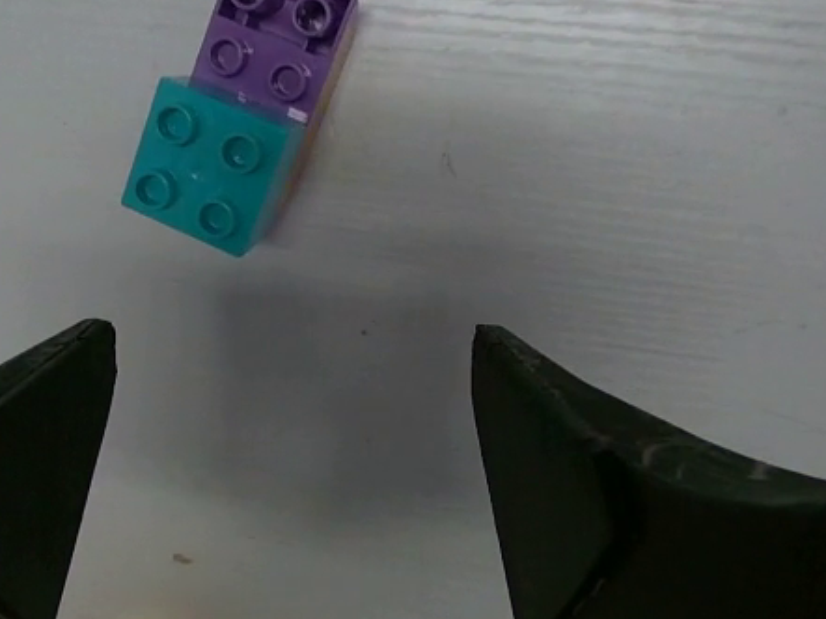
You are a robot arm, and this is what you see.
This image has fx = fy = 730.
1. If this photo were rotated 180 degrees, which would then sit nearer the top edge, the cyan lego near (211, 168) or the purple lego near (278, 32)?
the cyan lego
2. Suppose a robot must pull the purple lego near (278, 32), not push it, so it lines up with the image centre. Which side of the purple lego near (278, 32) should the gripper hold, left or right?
right
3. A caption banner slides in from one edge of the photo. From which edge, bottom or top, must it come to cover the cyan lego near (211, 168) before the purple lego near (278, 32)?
bottom
